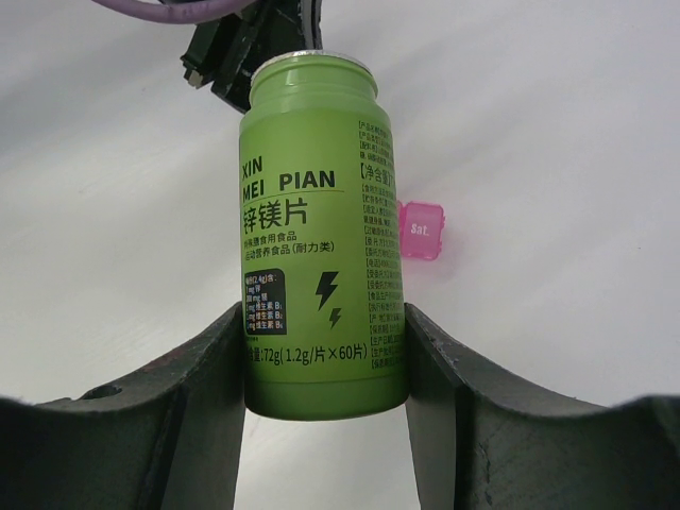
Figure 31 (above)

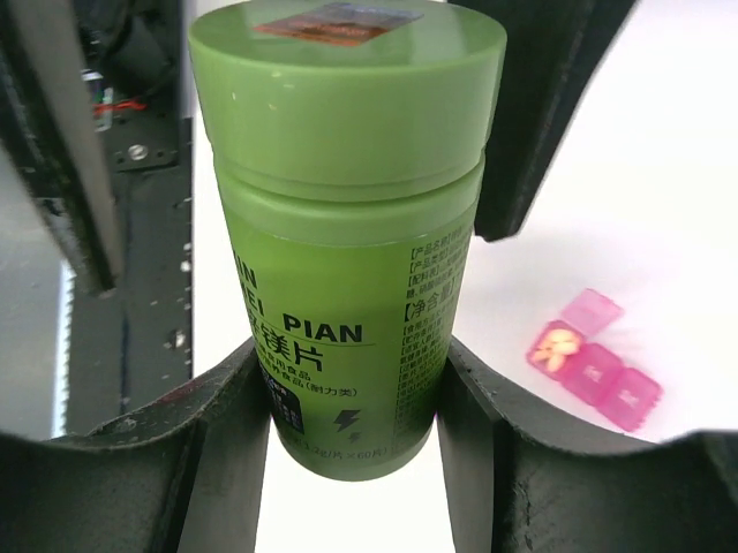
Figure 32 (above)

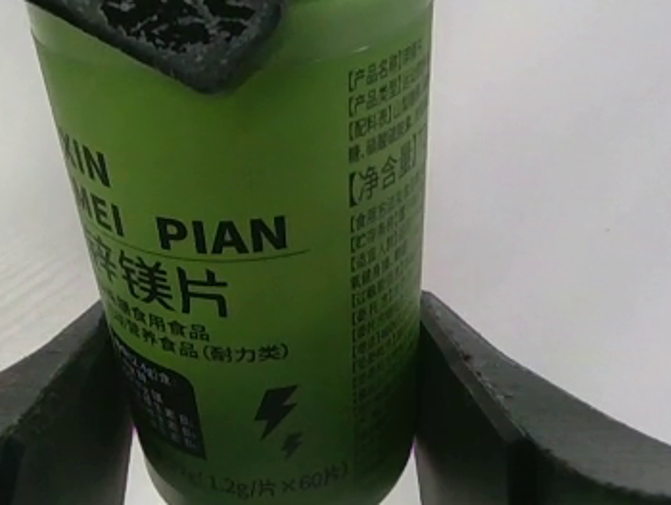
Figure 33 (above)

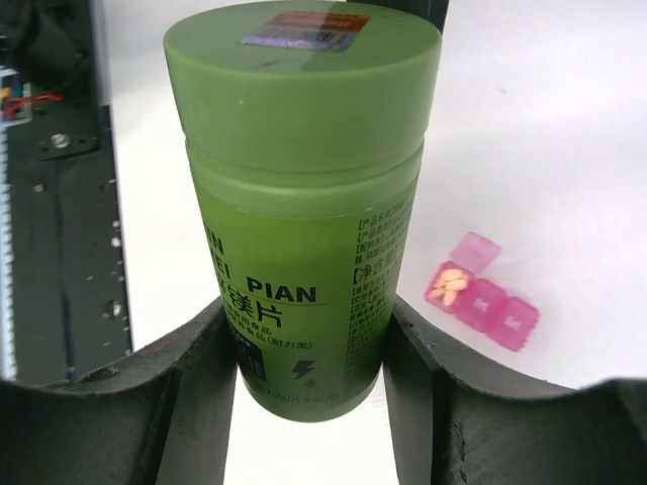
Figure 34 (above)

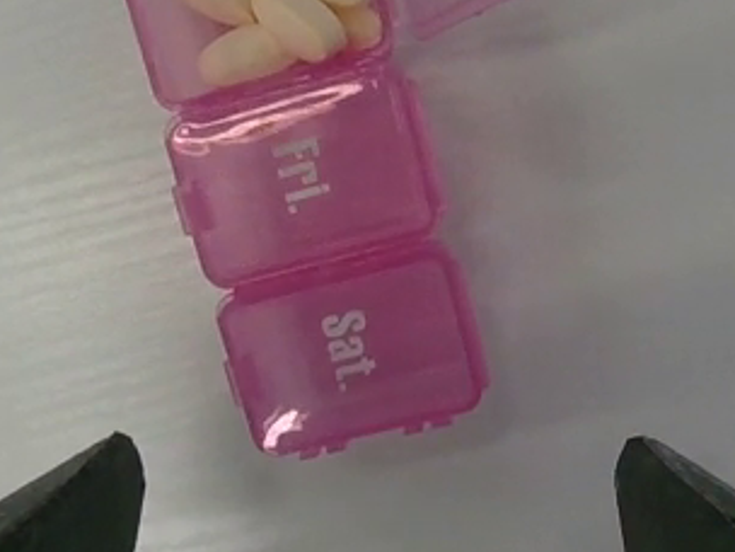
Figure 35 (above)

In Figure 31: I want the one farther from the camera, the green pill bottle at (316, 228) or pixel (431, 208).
pixel (431, 208)

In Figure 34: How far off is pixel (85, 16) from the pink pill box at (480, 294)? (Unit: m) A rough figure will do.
0.48 metres

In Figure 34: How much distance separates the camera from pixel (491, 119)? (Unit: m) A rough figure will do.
0.36 metres

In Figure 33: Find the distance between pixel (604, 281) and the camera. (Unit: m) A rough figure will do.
0.40 metres

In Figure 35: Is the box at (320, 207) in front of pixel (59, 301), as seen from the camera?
yep

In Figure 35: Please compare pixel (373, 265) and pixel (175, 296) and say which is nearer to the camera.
pixel (373, 265)

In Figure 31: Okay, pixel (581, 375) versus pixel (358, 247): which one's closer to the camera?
pixel (358, 247)

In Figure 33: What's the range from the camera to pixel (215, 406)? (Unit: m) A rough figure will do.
0.10 metres

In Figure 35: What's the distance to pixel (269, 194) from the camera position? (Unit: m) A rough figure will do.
0.15 metres

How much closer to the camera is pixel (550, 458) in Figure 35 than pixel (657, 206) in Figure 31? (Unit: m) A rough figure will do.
0.14 metres

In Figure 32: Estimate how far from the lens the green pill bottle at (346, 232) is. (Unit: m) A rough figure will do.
0.07 metres

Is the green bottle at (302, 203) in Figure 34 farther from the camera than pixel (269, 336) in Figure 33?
nope

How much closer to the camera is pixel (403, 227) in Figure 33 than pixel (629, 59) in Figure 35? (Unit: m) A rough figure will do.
0.06 metres

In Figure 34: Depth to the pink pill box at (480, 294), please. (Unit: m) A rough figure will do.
0.32 metres

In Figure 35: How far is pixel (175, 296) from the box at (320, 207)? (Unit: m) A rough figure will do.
0.04 metres

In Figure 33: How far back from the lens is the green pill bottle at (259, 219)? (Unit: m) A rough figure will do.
0.08 metres

